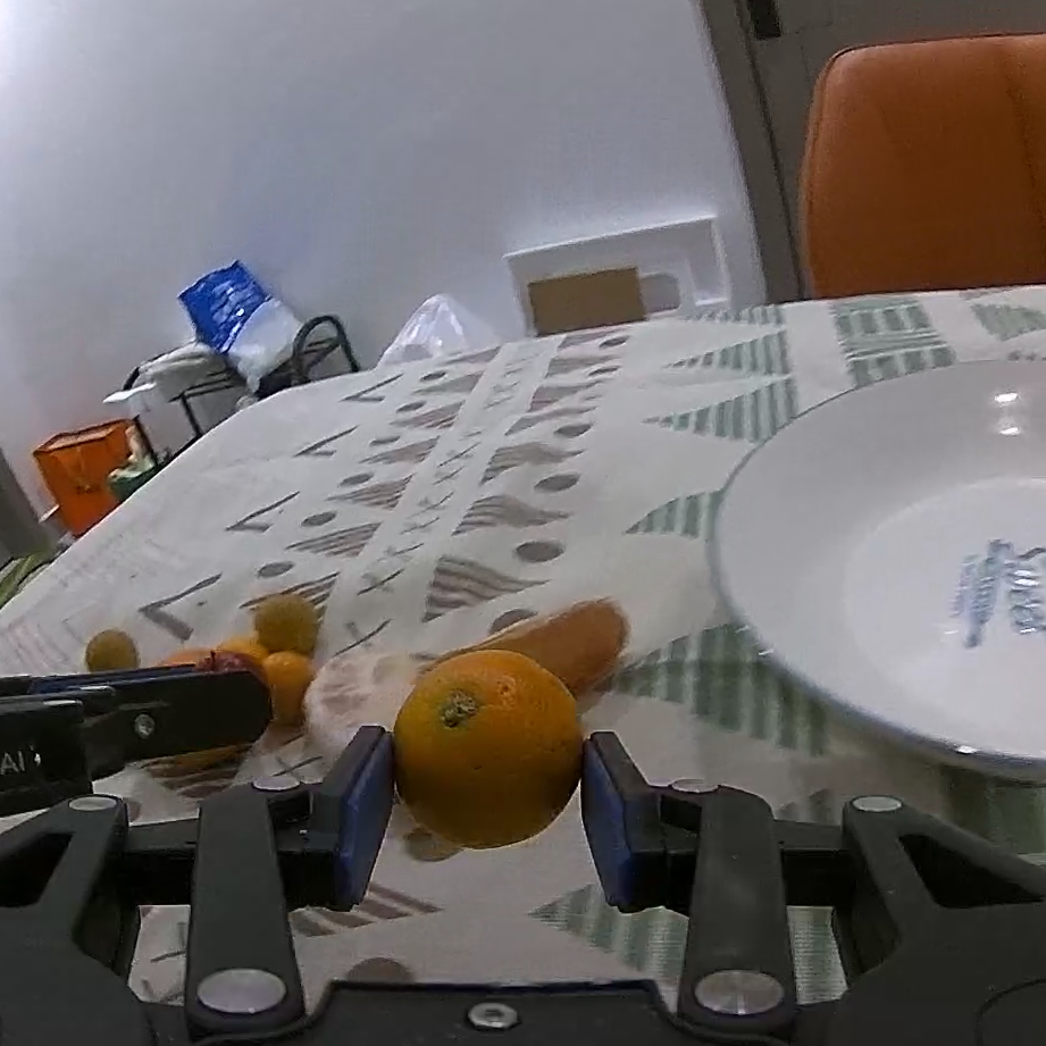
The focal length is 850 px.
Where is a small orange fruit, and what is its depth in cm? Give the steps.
Position in the image: (294, 684)
Edges: (275, 723), (292, 652)
Size in pixels = sqrt((292 - 275)^2 + (723 - 652)^2) = 73 px
Physical size ≈ 2.6 cm
Distance = focal length * physical size / size in pixels = 850 * 2.6 / 73 = 30.3 cm
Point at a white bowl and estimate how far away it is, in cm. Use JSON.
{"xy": [1038, 570], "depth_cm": 23.8}
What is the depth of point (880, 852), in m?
0.077
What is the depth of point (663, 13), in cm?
140.2
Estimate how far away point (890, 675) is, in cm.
22.5
